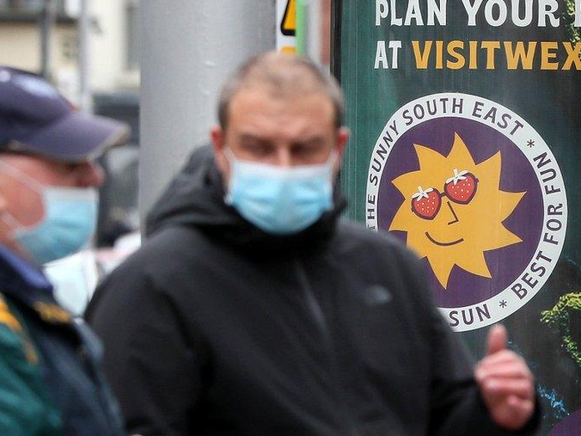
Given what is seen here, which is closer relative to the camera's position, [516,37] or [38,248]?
[38,248]

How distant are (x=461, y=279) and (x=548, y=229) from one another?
0.29m

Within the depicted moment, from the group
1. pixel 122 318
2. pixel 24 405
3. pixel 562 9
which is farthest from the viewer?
pixel 562 9

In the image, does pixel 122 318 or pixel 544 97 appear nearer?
pixel 122 318

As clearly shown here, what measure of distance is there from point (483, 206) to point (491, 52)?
1.49 ft

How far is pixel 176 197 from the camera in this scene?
19.5 ft

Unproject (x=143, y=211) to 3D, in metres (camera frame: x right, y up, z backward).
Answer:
(-0.40, 0.02, -8.33)

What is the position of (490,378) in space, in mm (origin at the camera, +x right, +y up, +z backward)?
(369, -297, -5635)

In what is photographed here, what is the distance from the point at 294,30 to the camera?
8593 millimetres

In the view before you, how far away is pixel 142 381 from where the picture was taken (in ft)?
18.0

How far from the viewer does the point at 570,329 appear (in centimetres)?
900

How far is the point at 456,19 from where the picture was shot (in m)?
8.85

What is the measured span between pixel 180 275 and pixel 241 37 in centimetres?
248

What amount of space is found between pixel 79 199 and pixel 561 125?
13.3 ft

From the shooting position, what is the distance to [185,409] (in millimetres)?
5508

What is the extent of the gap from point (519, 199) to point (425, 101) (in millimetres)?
397

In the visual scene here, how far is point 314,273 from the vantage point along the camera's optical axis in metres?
5.77

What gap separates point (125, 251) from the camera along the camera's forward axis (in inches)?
1228

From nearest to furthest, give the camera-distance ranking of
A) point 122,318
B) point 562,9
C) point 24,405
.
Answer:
point 24,405 → point 122,318 → point 562,9

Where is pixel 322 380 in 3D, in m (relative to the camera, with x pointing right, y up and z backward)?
(0.06, -0.30, -5.60)

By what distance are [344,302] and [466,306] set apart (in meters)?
3.26

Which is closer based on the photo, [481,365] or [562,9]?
[481,365]

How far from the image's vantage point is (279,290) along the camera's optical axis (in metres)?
5.68
